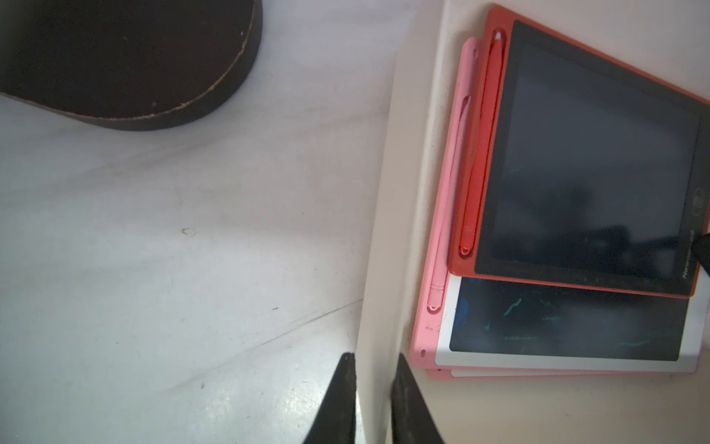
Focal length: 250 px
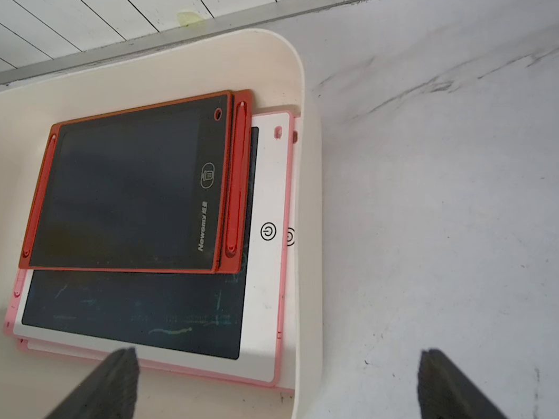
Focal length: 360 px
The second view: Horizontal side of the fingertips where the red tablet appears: left
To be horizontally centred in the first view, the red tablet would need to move left.
